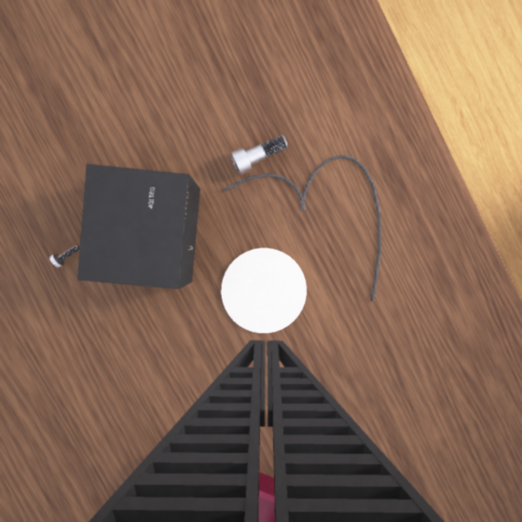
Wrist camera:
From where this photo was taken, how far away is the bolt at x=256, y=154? Roughly 325 mm
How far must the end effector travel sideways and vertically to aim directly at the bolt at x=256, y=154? 9 mm to the left and 47 mm up
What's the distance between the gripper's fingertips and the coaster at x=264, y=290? Roughly 231 mm
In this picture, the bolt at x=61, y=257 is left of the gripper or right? Left
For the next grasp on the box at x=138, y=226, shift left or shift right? Left
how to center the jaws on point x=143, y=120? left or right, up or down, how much 130 mm to the left and 79 mm up
